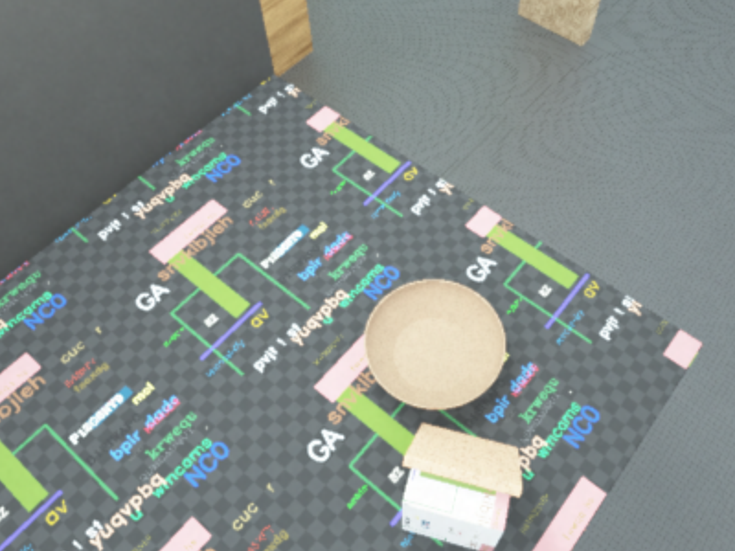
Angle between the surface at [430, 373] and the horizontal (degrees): 0
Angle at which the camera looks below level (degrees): 59
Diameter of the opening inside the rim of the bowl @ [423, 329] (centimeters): 16.1
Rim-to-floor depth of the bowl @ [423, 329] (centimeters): 3.6
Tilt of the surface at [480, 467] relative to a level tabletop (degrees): 57
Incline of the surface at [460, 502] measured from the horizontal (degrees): 0
